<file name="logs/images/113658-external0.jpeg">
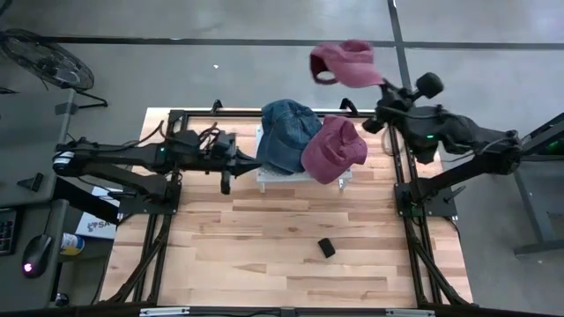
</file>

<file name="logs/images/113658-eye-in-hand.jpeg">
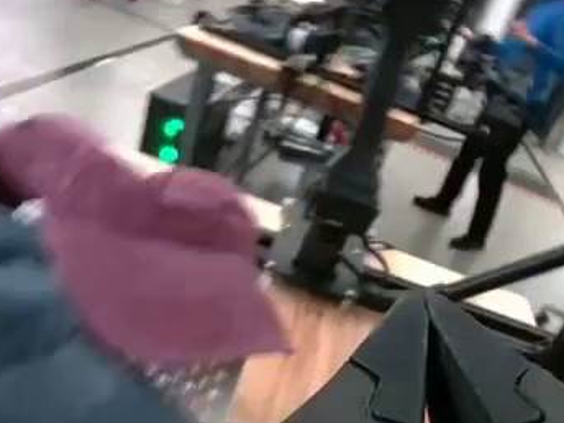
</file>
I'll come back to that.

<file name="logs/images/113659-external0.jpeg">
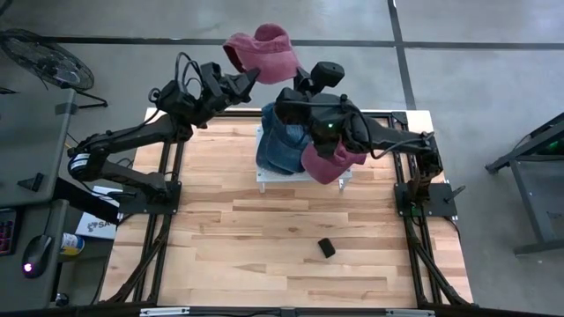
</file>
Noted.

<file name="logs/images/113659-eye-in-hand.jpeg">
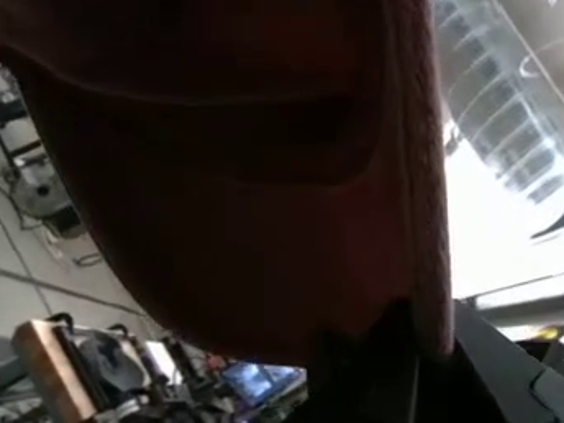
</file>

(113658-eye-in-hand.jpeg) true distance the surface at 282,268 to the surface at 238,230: 0.34 m.
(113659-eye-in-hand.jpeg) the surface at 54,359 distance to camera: 1.52 m.
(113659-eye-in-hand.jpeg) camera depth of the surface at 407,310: 0.09 m.
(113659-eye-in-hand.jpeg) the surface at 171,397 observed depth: 1.58 m.
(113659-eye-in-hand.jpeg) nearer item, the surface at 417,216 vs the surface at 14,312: The surface at 417,216.
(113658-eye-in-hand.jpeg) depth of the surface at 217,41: 1.64 m.
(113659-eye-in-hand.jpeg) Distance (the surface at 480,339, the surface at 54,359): 1.62 m.
